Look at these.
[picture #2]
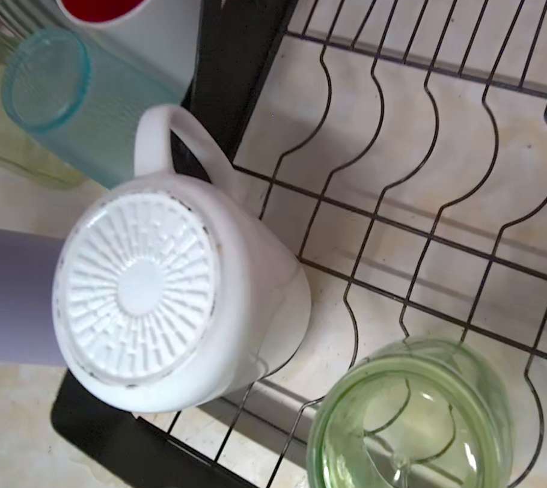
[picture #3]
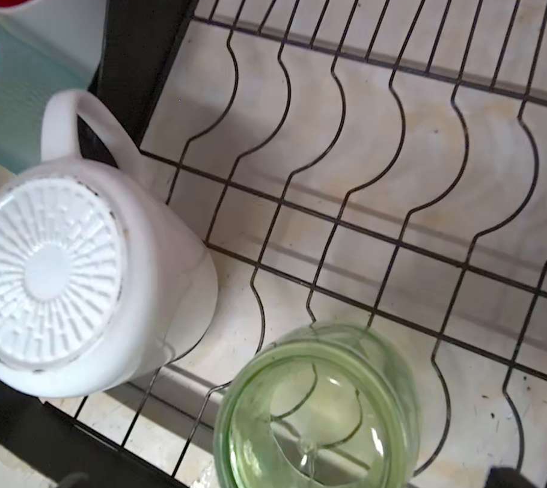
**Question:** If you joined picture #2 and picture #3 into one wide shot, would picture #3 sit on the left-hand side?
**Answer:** no

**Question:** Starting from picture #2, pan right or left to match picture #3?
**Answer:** right

